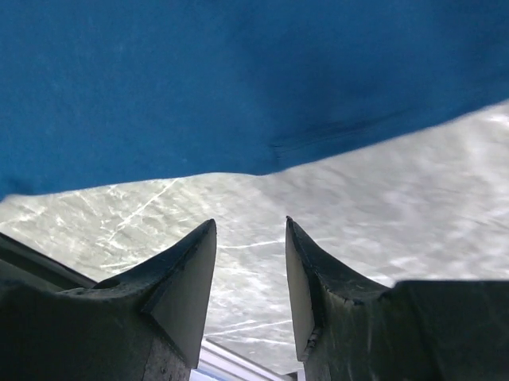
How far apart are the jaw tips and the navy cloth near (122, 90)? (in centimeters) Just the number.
8.7
